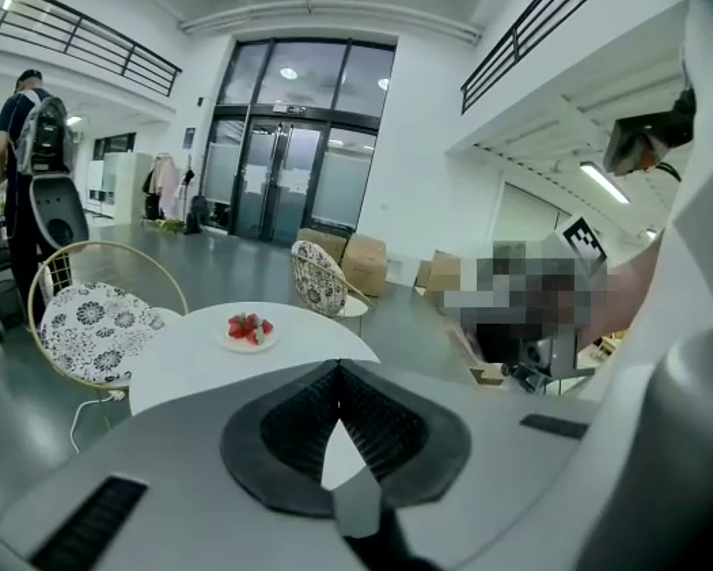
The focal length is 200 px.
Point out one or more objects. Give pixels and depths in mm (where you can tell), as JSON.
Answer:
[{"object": "backpack", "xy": [34, 139]}, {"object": "plate", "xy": [247, 345], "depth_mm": 387}]

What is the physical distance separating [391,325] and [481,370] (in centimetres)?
102.9

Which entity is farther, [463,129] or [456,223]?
[456,223]

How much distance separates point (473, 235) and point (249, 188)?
14.374 feet

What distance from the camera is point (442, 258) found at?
345.5cm

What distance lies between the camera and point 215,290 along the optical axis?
75.07 inches

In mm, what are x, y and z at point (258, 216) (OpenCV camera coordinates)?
(-1944, -1354, 3655)

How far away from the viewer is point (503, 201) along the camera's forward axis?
3.313 meters

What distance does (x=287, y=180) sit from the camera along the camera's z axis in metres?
3.436

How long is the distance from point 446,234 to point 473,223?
0.563 m

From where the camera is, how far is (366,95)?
9.283 ft

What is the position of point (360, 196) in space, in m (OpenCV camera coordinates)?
(0.095, -1.611, 3.510)

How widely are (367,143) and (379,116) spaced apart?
562 mm

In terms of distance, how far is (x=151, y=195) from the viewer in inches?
101.51

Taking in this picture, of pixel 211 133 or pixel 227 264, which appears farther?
pixel 211 133

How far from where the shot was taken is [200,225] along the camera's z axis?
331.0 centimetres

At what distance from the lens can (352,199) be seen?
3527mm
